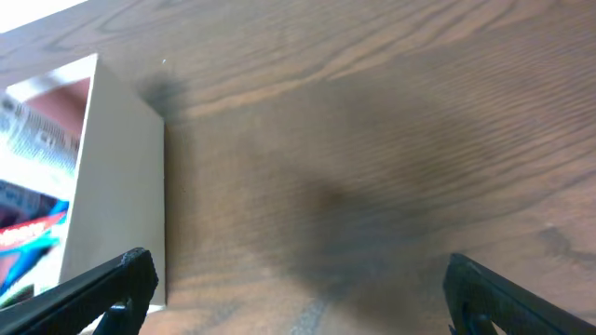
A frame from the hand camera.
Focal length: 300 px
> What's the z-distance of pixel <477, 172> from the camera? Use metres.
0.218 metres
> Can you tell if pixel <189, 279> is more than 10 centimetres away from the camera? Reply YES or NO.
YES
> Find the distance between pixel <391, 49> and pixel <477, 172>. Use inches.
5.7 inches
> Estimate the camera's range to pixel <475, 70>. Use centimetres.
25.9 centimetres
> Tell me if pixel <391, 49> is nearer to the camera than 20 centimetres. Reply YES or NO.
NO
